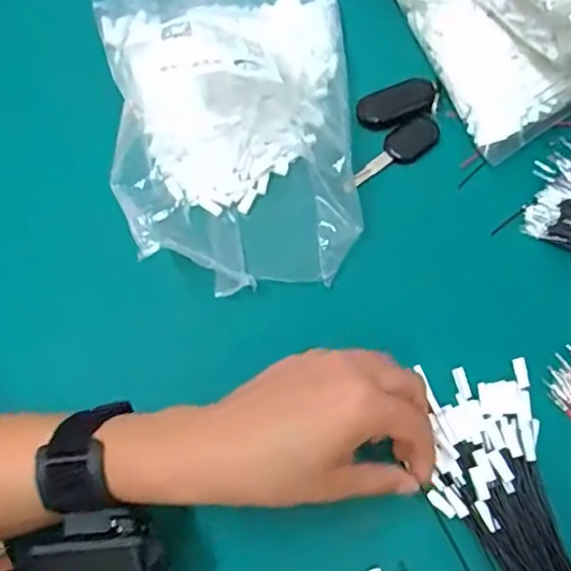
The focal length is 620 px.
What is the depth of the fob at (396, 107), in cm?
44.9
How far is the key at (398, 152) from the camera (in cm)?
44.5
